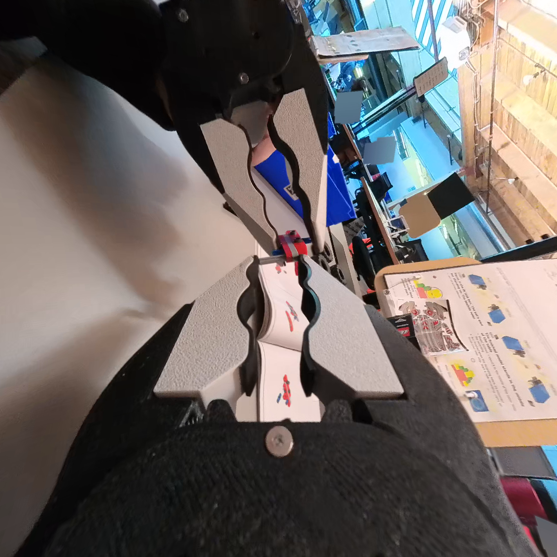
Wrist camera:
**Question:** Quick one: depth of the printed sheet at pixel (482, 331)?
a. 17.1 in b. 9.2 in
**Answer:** a

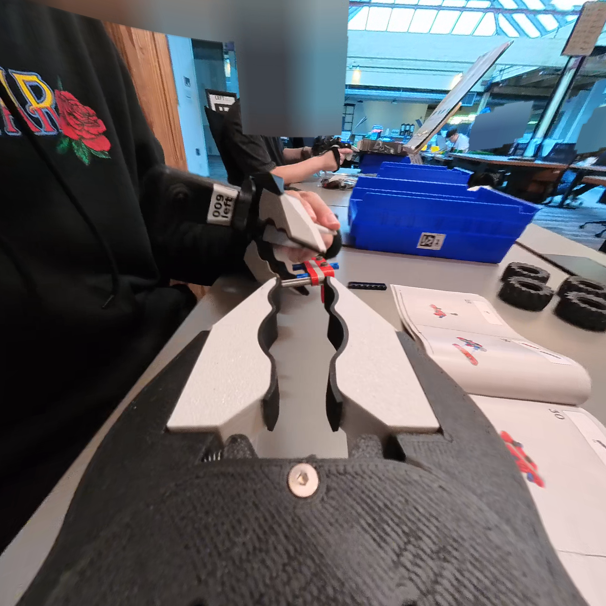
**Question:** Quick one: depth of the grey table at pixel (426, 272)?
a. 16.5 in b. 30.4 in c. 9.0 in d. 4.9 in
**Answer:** a

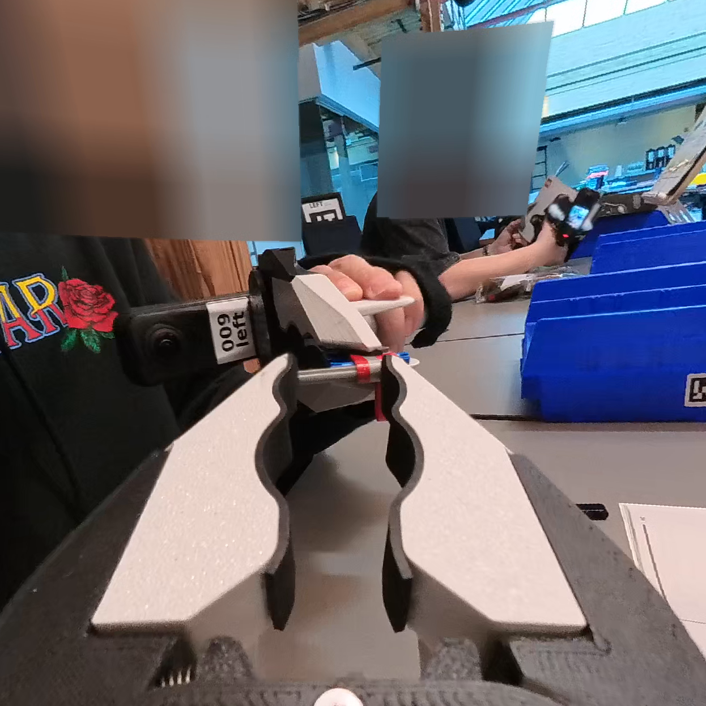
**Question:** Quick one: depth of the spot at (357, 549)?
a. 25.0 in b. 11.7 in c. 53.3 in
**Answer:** b

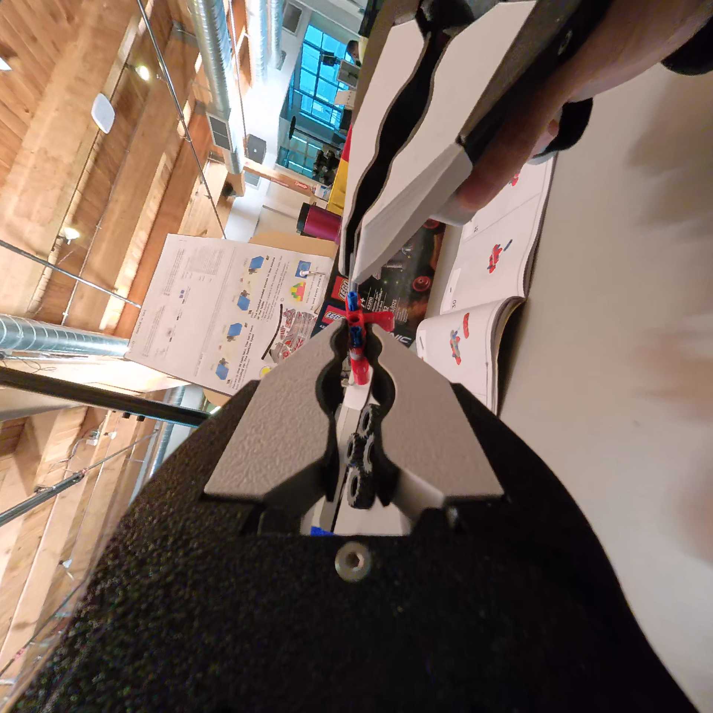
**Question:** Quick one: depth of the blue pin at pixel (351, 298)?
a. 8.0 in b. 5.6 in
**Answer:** b

